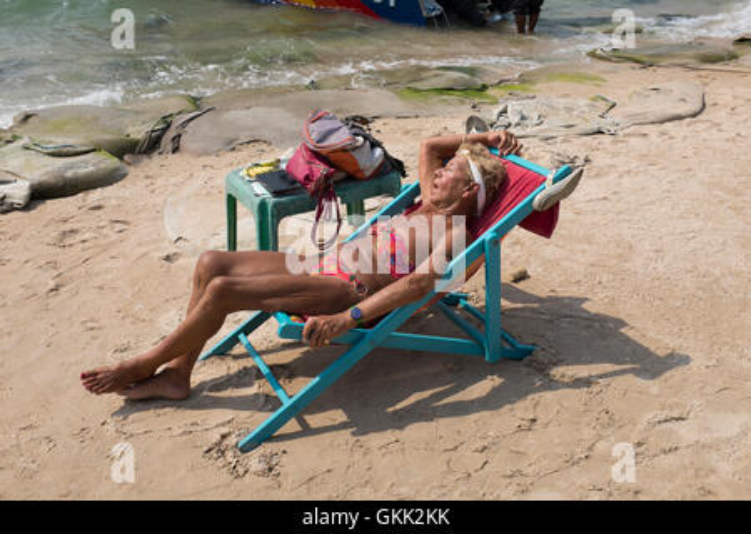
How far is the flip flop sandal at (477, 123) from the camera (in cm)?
394.3
